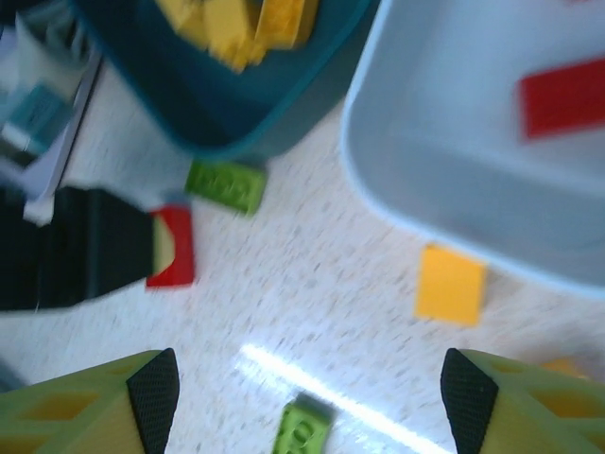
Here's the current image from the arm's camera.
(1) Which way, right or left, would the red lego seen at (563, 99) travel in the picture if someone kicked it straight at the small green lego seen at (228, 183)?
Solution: left
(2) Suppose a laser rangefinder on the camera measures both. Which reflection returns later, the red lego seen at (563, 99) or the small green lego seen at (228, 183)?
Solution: the small green lego
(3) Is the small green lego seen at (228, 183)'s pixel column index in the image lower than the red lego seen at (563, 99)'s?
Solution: yes
